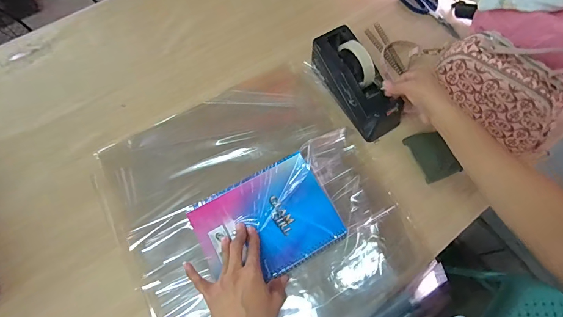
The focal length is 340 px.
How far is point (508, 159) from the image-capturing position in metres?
0.38

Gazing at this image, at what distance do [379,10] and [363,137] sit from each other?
32.6cm

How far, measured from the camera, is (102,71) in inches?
28.58

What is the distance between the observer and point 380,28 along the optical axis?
730 mm

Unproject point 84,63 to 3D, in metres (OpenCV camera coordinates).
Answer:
(-0.397, -0.196, 0.735)

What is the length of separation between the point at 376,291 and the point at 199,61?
0.56 metres

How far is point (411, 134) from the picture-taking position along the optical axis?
0.61m

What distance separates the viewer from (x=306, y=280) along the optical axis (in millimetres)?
565

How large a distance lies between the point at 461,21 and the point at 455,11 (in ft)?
0.11

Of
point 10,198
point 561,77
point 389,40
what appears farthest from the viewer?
point 389,40

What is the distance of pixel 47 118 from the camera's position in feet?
2.27

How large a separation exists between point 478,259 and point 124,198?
4.268ft

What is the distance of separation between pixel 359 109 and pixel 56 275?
57.3 centimetres

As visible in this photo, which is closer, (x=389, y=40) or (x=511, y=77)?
(x=511, y=77)

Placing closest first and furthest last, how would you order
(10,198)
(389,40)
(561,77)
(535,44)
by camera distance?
(561,77), (535,44), (10,198), (389,40)

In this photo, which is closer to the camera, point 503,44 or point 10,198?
point 503,44

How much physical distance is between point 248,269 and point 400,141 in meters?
0.36

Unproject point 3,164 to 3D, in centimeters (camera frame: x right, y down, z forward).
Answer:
(-48.5, 0.8, 66.3)

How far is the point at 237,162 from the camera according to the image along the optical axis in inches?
25.66

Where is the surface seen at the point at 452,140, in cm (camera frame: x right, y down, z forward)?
(23.6, -2.5, 44.2)

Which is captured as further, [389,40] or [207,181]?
[389,40]

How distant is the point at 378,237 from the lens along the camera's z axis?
0.59m

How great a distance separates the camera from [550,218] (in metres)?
0.34
